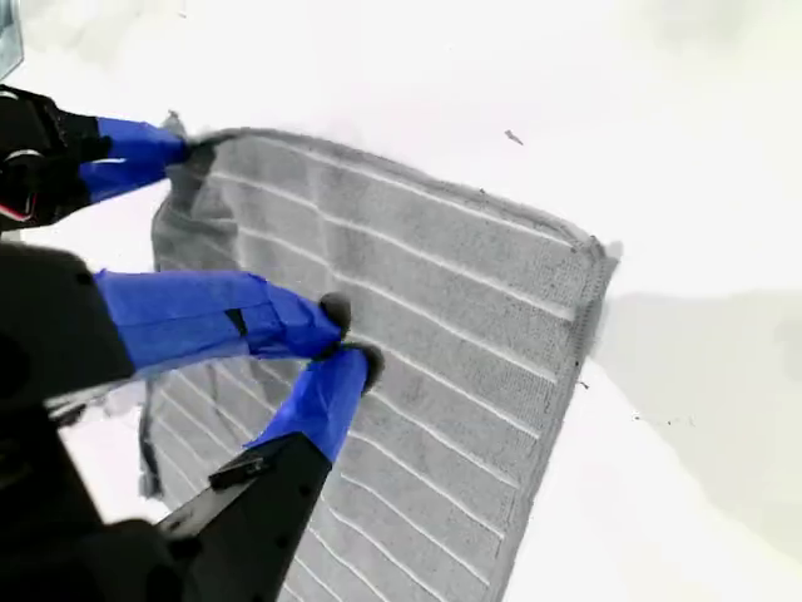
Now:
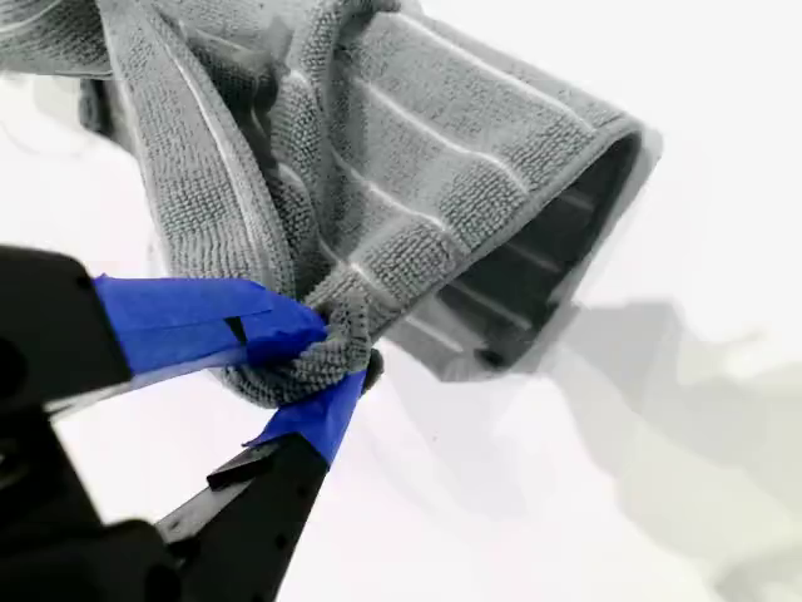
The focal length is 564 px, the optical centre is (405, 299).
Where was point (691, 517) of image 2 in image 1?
out of view
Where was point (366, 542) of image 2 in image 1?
out of view
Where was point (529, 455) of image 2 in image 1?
out of view
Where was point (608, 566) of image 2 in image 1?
out of view
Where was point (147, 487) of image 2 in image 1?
out of view
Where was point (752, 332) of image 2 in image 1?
out of view
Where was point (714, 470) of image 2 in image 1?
out of view
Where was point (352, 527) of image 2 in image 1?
out of view
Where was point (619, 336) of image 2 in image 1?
out of view
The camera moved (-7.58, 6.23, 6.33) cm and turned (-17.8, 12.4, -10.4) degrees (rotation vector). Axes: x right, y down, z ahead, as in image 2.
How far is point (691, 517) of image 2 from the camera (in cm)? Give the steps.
In image 1: out of view, so can't triangulate
Depth by eye ≈ 18.3 cm
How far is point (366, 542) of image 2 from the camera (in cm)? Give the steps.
In image 1: out of view, so can't triangulate
Depth by eye ≈ 26.7 cm
